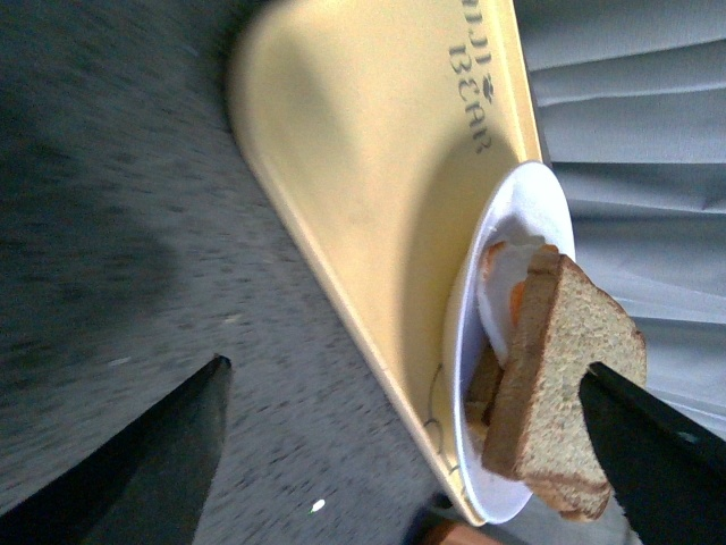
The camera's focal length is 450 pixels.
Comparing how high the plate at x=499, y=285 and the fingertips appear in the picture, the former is higher.
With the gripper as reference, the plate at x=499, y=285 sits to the right.
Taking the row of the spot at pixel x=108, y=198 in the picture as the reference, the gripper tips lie below it.
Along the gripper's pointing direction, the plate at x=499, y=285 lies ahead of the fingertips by 0.14 metres.
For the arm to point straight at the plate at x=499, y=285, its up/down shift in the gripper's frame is 0.06 metres down.
